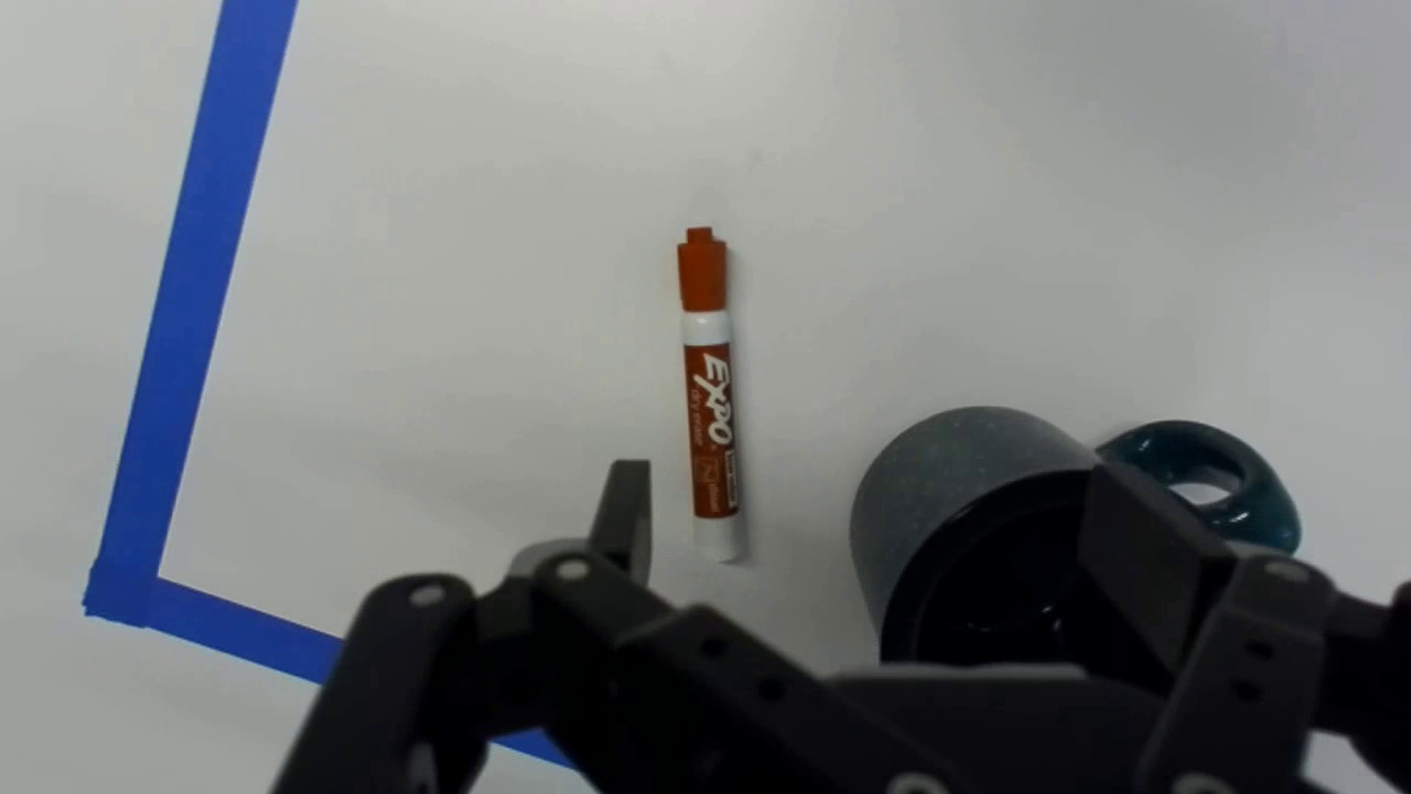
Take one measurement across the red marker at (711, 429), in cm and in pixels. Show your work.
Actual size: about 12.4 cm
Endpoints: (700, 228), (719, 560)
Size in the image = sqrt((719 - 700)^2 + (560 - 228)^2) = 333 px
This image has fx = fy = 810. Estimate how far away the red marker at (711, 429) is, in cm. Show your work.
Distance from the camera = focal length * actual size / size in the image = 810 * 12.4 / 333 = 30.2 cm
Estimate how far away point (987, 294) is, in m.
0.29
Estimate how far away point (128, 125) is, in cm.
28.1
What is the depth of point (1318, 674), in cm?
8.8
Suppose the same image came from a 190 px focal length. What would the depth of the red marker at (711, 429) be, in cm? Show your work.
Distance from the camera = focal length * actual size / size in the image = 190 * 12.4 / 333 = 7.1 cm
